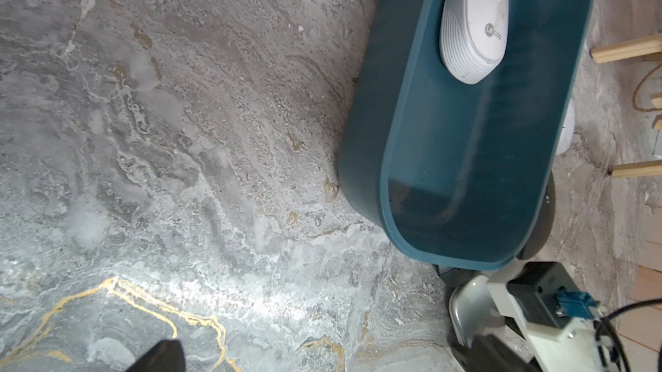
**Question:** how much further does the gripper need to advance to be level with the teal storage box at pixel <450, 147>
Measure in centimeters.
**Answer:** around 18.1 centimeters

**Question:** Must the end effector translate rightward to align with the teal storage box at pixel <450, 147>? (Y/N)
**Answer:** Y

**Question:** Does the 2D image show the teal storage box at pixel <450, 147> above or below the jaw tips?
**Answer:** above

